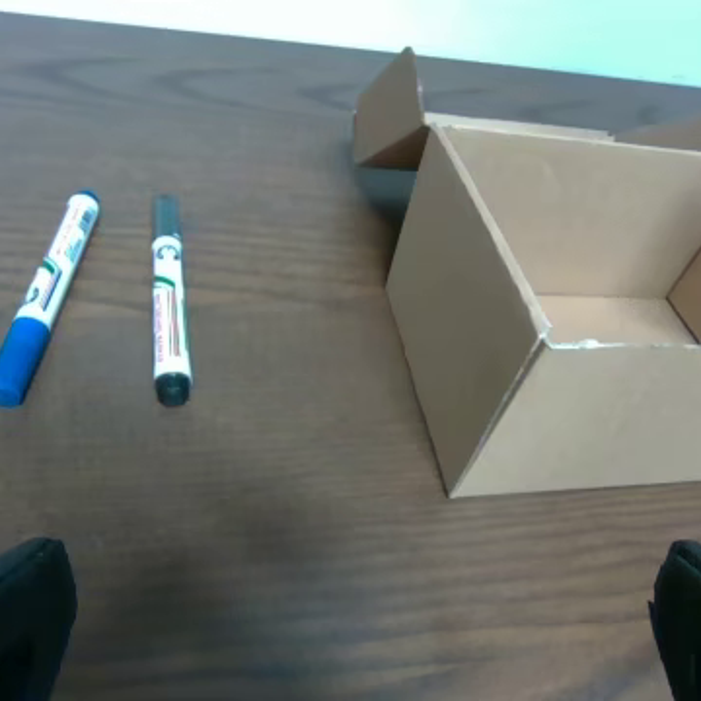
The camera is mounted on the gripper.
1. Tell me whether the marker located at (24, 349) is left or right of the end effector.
left
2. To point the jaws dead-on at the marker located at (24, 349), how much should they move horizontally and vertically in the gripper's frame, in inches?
5.5 inches to the left, 1.7 inches down
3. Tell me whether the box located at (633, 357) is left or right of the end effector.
right
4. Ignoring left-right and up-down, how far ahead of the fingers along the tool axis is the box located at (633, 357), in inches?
5.0 inches
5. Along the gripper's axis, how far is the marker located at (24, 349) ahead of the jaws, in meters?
0.165 meters
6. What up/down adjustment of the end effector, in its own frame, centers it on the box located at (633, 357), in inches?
1.0 inches down
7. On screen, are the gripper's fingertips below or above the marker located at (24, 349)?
below
